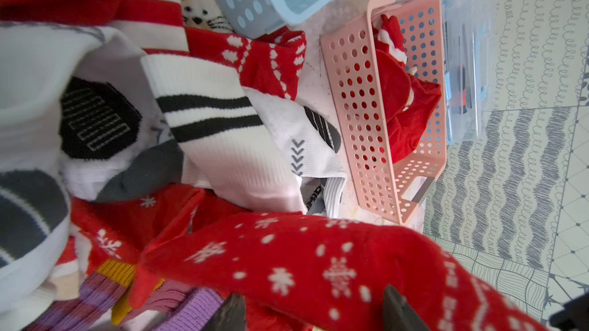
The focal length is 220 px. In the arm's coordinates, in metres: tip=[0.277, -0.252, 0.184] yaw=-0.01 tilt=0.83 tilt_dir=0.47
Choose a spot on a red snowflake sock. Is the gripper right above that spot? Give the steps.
Red snowflake sock: pixel (317, 267)
Going straight down, the gripper lands at: (314, 300)
Gap right in the image ≈ 0.006 m
Gap up in the image ≈ 0.011 m
Image right, in the arm's axes = (cos(yaw), sin(yaw)) = (cos(-0.01), sin(-0.01)) = (1.000, -0.010)
Image up, in the arm's axes = (-sin(yaw), cos(yaw)) = (0.010, 1.000)
Move = gap right × image right + gap up × image up = 0.006 × (1.000, -0.010) + 0.011 × (0.010, 1.000) = (0.006, 0.011) m
Target = tip + move = (0.277, -0.252) + (0.006, 0.011) = (0.283, -0.241) m
Distance to move = √(0.006² + 0.011²) = 0.013 m
Lined up (within 0.02 m)? 0.013 < 0.02, so yes
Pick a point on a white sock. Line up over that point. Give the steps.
White sock: pixel (220, 133)
Going straight down, the gripper lands at: (314, 300)
Gap right in the image ≈ 0.001 m
Gap up in the image ≈ 0.070 m
Image right, in the arm's axes = (cos(yaw), sin(yaw)) = (cos(-0.01), sin(-0.01)) = (1.000, -0.010)
Image up, in the arm's axes = (-sin(yaw), cos(yaw)) = (0.010, 1.000)
Move = gap right × image right + gap up × image up = 0.001 × (1.000, -0.010) + 0.070 × (0.010, 1.000) = (0.002, 0.070) m
Target = tip + move = (0.277, -0.252) + (0.002, 0.070) = (0.279, -0.182) m
Distance to move = √(0.002² + 0.070²) = 0.070 m
Lined up before the move (within 0.02 m)? 0.070 ≥ 0.02, so no
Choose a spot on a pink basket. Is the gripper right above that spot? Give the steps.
Pink basket: pixel (381, 178)
Going straight down, the gripper lands at: (314, 300)
Gap right in the image ≈ 0.235 m
Gap up in the image ≈ 0.016 m
Image right, in the arm's axes = (cos(yaw), sin(yaw)) = (cos(-0.01), sin(-0.01)) = (1.000, -0.010)
Image up, in the arm's axes = (-sin(yaw), cos(yaw)) = (0.010, 1.000)
Move = gap right × image right + gap up × image up = 0.235 × (1.000, -0.010) + 0.016 × (0.010, 1.000) = (0.235, 0.014) m
Target = tip + move = (0.277, -0.252) + (0.235, 0.014) = (0.512, -0.238) m
Distance to move = √(0.235² + 0.014²) = 0.235 m
Lined up (within 0.02 m)? 0.235 ≥ 0.02, so no
